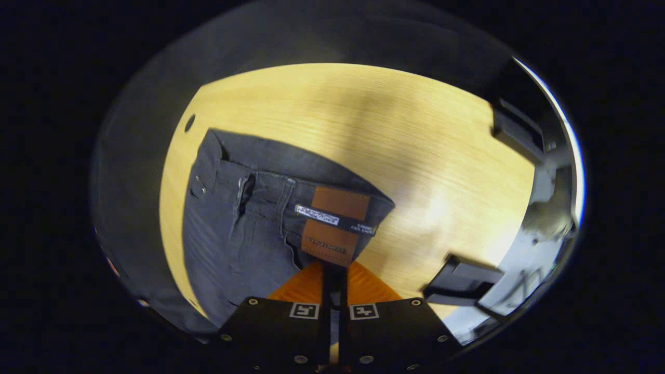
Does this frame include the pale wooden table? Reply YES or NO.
YES.
